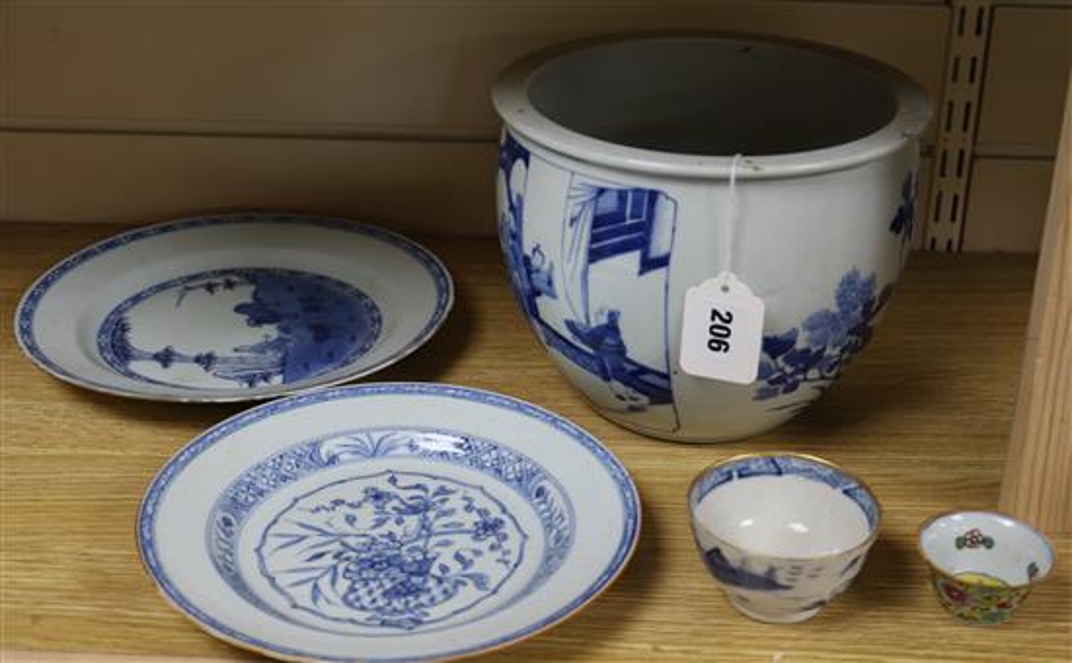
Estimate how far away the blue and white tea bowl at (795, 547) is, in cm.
68.4
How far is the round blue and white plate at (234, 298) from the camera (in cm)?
88.1
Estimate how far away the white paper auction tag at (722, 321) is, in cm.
67.2
